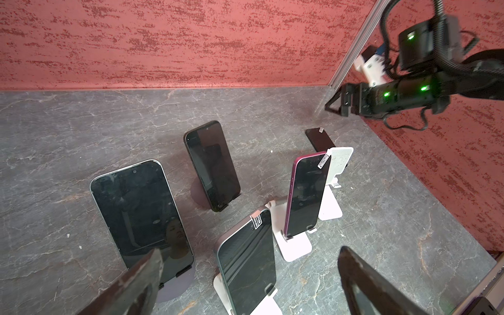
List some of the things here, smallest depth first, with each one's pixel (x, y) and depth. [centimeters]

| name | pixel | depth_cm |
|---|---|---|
| black smartphone | [245, 254] | 19.2 |
| black smartphone | [136, 202] | 20.4 |
| pink smartphone | [309, 175] | 27.4 |
| black smartphone | [206, 145] | 29.7 |
| white phone stand | [299, 245] | 35.1 |
| purple phone stand | [197, 193] | 37.0 |
| white phone stand | [330, 209] | 42.0 |
| black smartphone | [318, 137] | 55.7 |

